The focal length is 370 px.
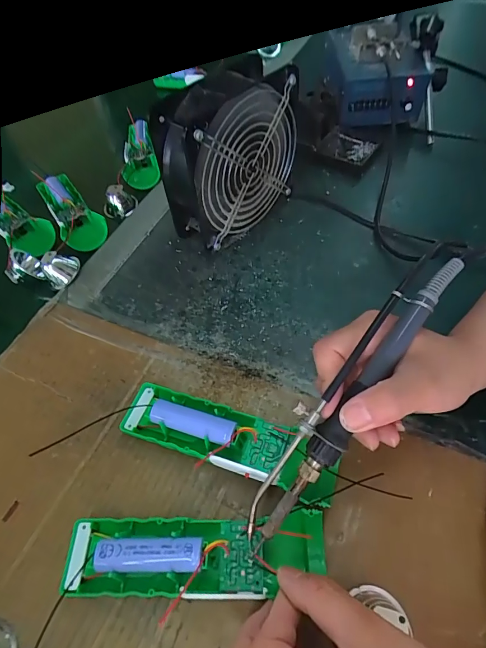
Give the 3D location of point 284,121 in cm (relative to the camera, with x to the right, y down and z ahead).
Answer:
(3.6, -17.7, 32.7)

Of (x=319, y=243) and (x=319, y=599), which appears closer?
(x=319, y=599)

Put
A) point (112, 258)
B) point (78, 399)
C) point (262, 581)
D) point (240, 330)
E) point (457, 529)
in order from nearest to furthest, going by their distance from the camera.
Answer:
point (262, 581) → point (457, 529) → point (78, 399) → point (240, 330) → point (112, 258)

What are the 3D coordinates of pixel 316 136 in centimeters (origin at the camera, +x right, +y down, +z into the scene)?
(8.5, -21.8, 43.4)

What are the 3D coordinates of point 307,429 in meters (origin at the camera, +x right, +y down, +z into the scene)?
(0.037, 0.061, 0.216)

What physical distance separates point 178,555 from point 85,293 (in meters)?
0.255

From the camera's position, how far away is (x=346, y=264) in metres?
0.390

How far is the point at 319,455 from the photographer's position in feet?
0.710

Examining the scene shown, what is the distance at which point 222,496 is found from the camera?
0.879 feet

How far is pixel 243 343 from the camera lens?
0.345 m

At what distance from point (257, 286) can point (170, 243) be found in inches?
4.29

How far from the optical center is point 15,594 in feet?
0.778

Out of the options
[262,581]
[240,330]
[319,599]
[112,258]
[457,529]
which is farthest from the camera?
[112,258]

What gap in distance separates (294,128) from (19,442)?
355mm

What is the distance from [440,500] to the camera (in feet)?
0.851

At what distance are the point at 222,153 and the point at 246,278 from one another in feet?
0.405

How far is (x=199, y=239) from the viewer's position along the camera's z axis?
0.405 meters

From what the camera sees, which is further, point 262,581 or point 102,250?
point 102,250

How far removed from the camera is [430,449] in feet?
0.917

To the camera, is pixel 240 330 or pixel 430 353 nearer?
pixel 430 353

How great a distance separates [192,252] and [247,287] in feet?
0.242

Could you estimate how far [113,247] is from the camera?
0.405 m

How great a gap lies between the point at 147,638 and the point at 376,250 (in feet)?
1.207
